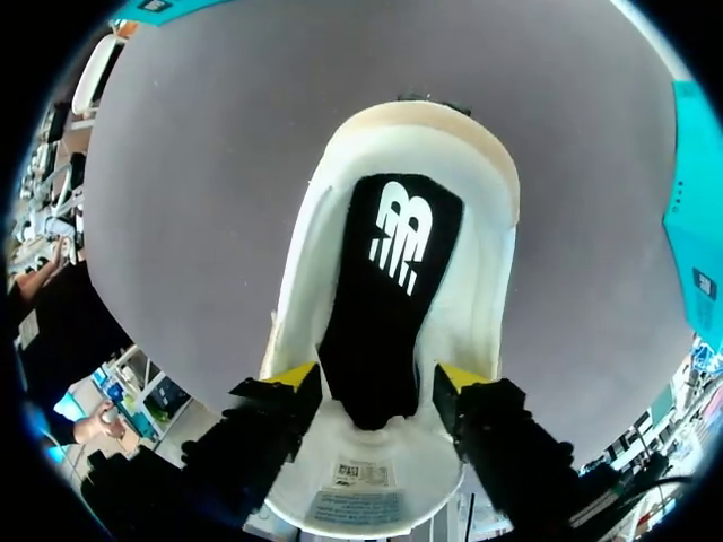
Prompt: Give me the range from the camera to point (372, 223). I need it in inches.
Response: 4.8 in

Prompt: Which is further into the scene, point (206, 333) or point (254, 115)?
Response: point (206, 333)

Prompt: Estimate depth: point (238, 217). I need it in inches.
Response: 6.7 in

Prompt: In this picture, how far from the camera is point (540, 194)? I need it in inches.
Response: 5.4 in

Prompt: Could you estimate how far point (547, 247) is from the camera? I need it in inches.
Response: 6.0 in

Prompt: How far away does point (569, 192) sit from the point where this was shot? I need it in inches.
Response: 5.2 in

